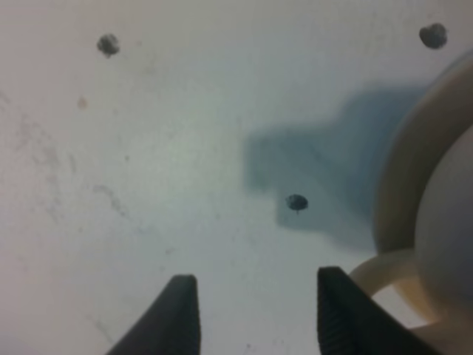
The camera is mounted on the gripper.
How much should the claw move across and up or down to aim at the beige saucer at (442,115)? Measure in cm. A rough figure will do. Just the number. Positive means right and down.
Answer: (+6, -4)
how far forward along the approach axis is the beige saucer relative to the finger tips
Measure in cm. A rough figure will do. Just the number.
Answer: 4
